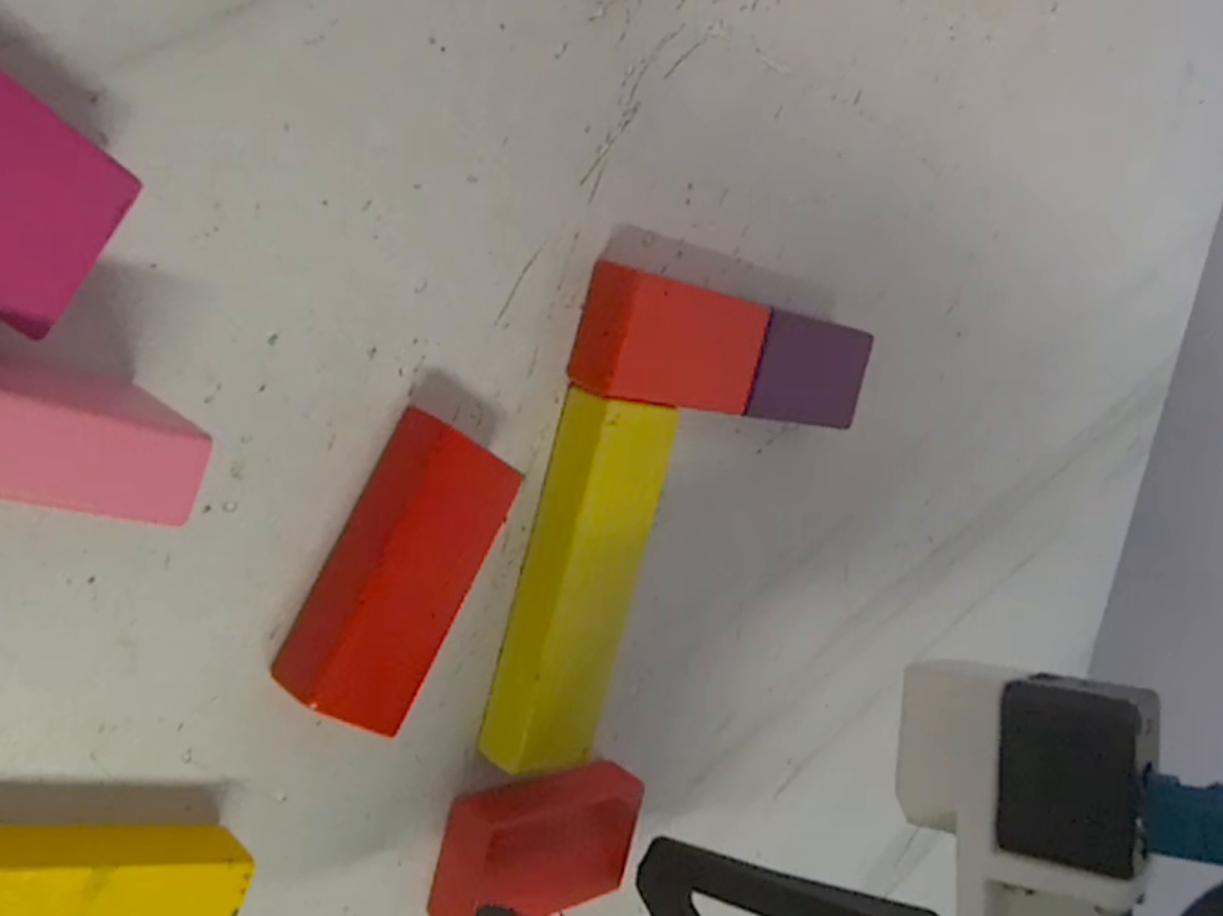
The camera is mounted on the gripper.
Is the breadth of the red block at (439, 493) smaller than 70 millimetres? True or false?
True
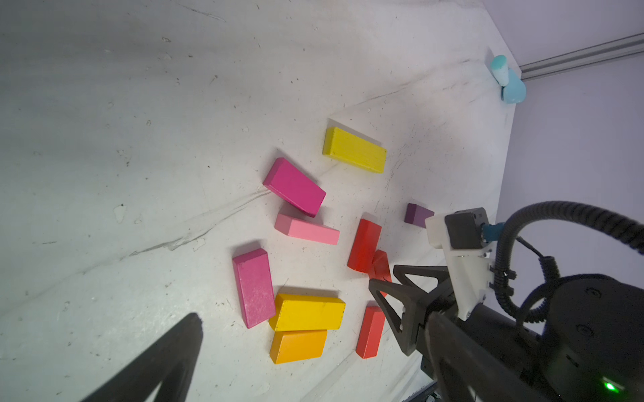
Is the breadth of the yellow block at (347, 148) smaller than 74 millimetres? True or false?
True
